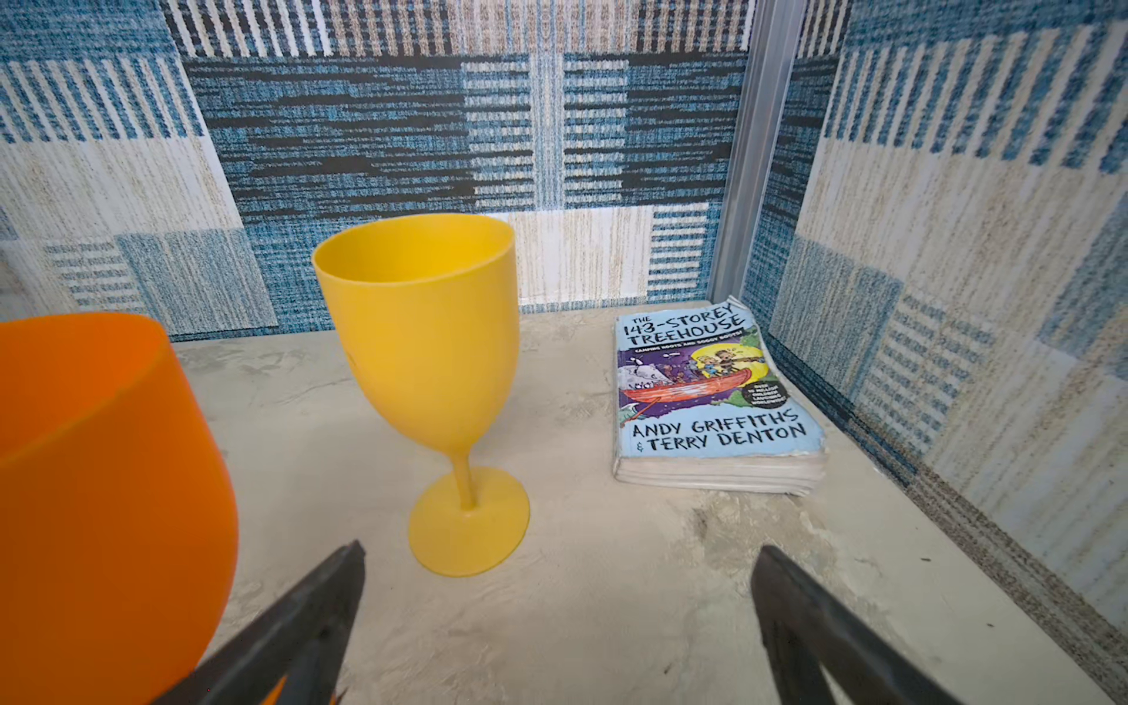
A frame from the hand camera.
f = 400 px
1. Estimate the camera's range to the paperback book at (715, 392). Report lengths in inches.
approximately 12.0 inches
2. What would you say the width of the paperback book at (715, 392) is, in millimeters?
approximately 124 millimeters
